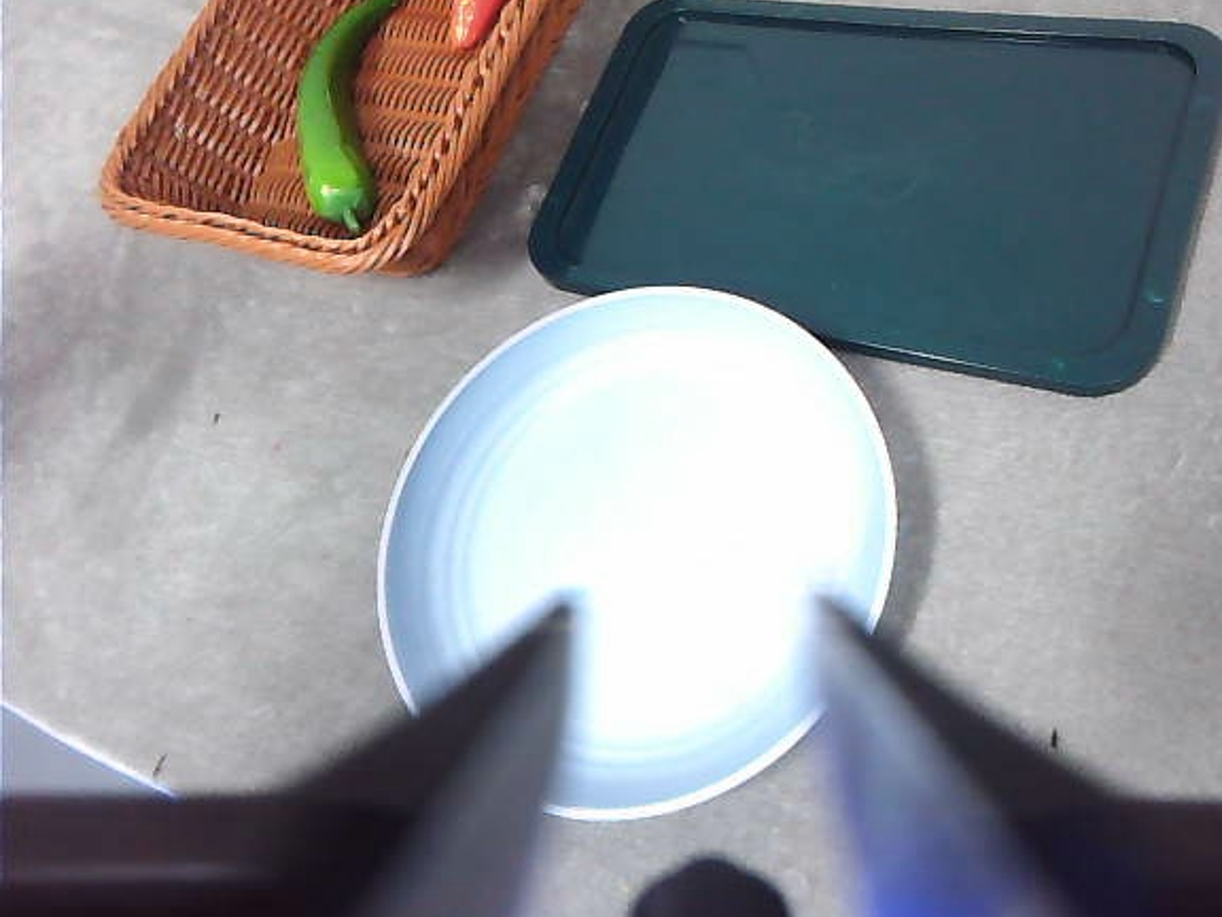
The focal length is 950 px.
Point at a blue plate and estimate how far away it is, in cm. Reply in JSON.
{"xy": [637, 535], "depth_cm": 37.2}
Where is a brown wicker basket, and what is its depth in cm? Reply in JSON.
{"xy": [200, 134], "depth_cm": 48.2}
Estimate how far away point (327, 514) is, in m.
0.42
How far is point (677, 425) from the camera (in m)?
0.39
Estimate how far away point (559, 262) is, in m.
0.43
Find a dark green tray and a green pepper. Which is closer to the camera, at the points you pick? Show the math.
Dark green tray: pixel (892, 175), depth ≈ 39.7 cm
Green pepper: pixel (327, 122), depth ≈ 45.5 cm
Comparison: 39.7 < 45.5
Closer to the camera: dark green tray
